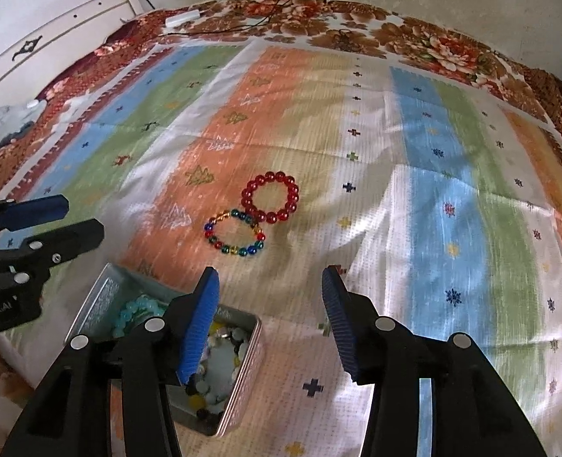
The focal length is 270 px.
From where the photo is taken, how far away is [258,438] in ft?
0.543

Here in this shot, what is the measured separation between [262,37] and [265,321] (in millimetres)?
758

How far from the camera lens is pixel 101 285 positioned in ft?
0.605

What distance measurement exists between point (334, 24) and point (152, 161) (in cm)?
73.7

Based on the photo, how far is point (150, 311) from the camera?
22.3 centimetres

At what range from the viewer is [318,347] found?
0.214 meters

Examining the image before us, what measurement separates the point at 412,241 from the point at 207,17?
1.010 metres

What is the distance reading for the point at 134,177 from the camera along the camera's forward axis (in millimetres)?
330

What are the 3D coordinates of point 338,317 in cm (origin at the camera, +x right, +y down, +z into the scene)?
(2.2, 3.4, 9.7)

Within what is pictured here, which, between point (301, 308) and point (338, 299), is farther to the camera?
point (301, 308)

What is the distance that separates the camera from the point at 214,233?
28.7 centimetres

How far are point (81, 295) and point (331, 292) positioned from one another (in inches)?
10.89

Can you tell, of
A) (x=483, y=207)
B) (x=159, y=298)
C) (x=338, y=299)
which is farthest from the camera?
(x=483, y=207)

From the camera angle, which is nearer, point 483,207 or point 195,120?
point 483,207

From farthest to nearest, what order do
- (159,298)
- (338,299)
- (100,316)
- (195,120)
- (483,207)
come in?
(195,120) → (483,207) → (159,298) → (100,316) → (338,299)

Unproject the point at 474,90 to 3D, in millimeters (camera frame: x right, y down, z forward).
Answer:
(541, -367, 518)

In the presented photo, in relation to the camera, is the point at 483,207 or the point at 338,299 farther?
the point at 483,207

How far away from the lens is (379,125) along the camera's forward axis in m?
0.391

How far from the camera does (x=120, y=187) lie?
319 millimetres

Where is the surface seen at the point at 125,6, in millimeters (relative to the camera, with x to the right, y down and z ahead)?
(-714, -1006, 738)

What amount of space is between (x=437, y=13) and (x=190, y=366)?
3.661ft

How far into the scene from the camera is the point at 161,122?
0.400 meters

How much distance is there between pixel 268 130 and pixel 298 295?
0.254 meters
